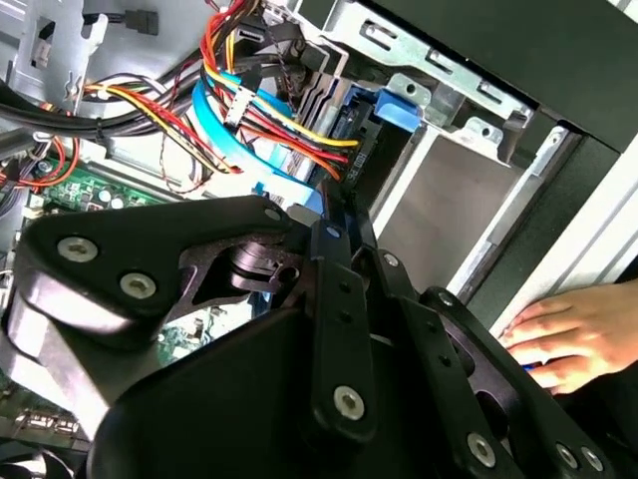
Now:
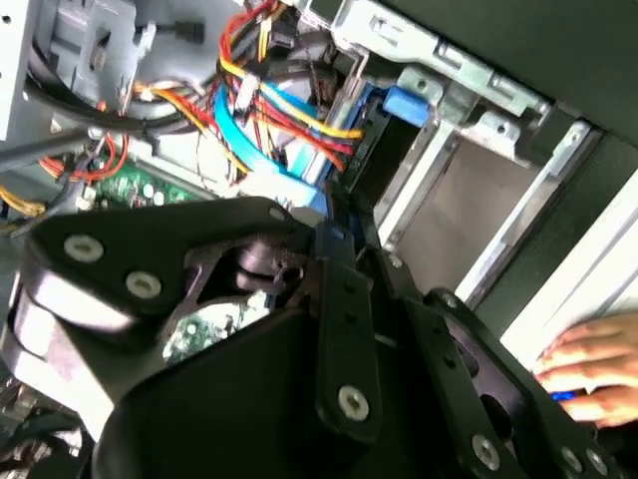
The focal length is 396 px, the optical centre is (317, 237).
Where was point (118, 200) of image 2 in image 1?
[70, 206]
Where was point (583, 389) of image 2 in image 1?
[540, 361]
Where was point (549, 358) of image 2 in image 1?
[510, 336]
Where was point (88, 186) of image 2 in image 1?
[34, 192]
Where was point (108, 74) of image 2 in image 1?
[54, 70]
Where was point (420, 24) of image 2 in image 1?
[412, 29]
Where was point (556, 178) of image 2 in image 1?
[538, 178]
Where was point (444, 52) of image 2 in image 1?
[436, 57]
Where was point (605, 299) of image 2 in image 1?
[557, 277]
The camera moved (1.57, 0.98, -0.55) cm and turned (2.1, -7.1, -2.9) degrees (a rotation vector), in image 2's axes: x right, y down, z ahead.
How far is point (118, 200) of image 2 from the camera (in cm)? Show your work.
Same point in image 1: (70, 206)
Lens distortion: small
Corrected for the turn = (70, 206) rotated by (-2.1, 7.1, 2.9) degrees = (135, 212)
Parallax in x = 135 - 118 = 17 px
Pixels from centre = 135 - 317 = -182 px
Depth = (focal length × move right - pixels from centre × move ahead) / parallax = (396 × 1.57 - (-182) × (-0.55)) / 17 = (621.72 - 100.1) / 17 = 521.62 / 17 = 30.7 cm
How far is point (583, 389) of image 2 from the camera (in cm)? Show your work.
Same point in image 1: (540, 361)
Lens distortion: small
Corrected for the turn = (540, 361) rotated by (-2.1, 7.1, 2.9) degrees = (606, 402)
Parallax in x = 606 - 583 = 23 px
Pixels from centre = 606 - 317 = 289 px
Depth = (focal length × move right - pixels from centre × move ahead) / parallax = (396 × 1.57 - 289 × (-0.55)) / 23 = (621.72 - (-158.95)) / 23 = 780.67 / 23 = 33.9 cm
